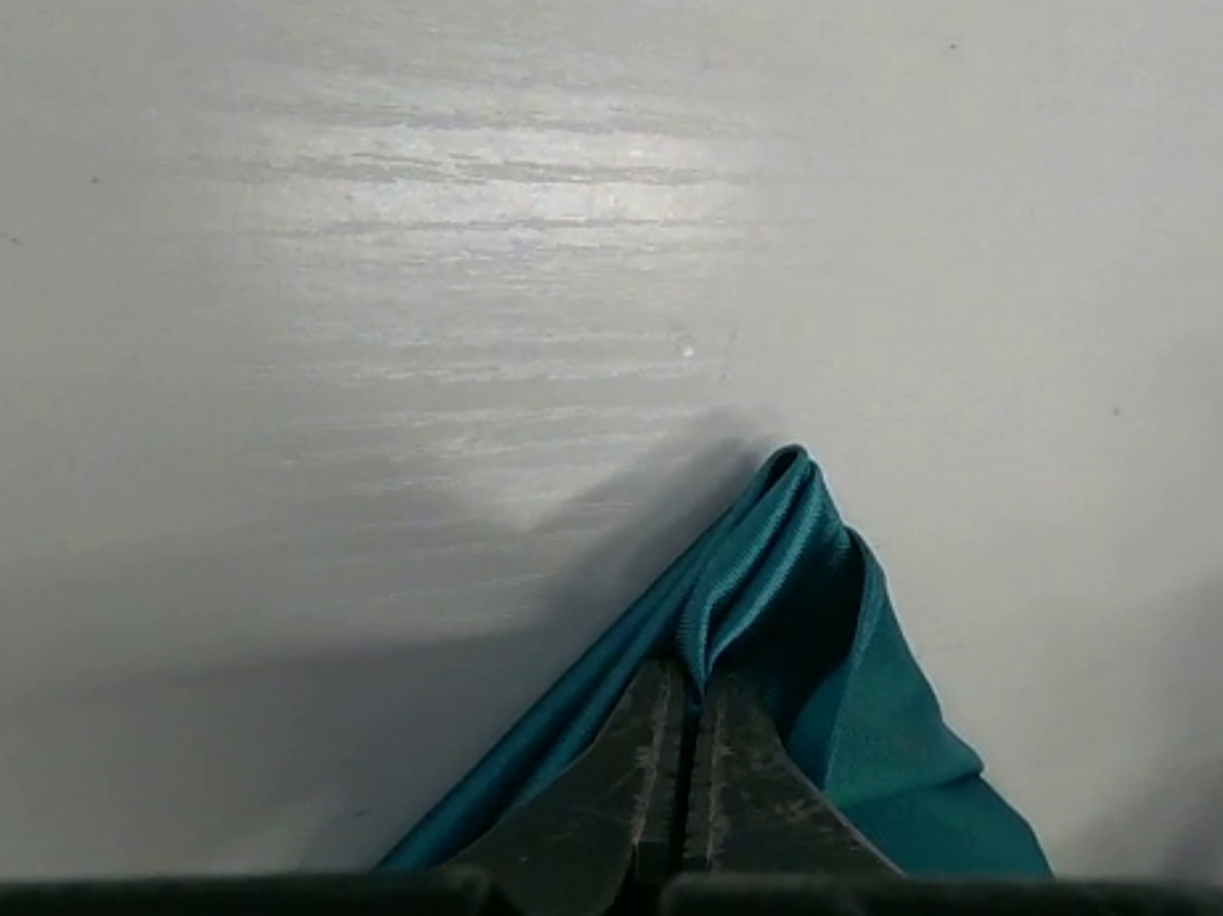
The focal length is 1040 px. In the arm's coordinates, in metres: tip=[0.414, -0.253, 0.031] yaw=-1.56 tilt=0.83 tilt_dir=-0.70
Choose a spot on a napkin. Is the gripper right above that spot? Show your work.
Napkin: pixel (880, 716)
Going straight down, the gripper lands at: (646, 652)
Error right in the image ≈ 0.046 m
Error up in the image ≈ -0.021 m
Image right, in the arm's axes = (cos(yaw), sin(yaw)) = (cos(-1.56), sin(-1.56)) = (0.011, -1.000)
Image up, in the arm's axes = (-sin(yaw), cos(yaw)) = (1.000, 0.011)
Move = error right * image right + error up * image up = 0.046 * (0.011, -1.000) + (-0.021) * (1.000, 0.011) = (-0.020, -0.046) m
Target = tip + move = (0.414, -0.253) + (-0.020, -0.046) = (0.394, -0.299) m
Distance to move = sqrt((-0.020)^2 + (-0.046)^2) = 0.050 m
Lined up (within 0.02 m)? 0.050 >= 0.02, so no
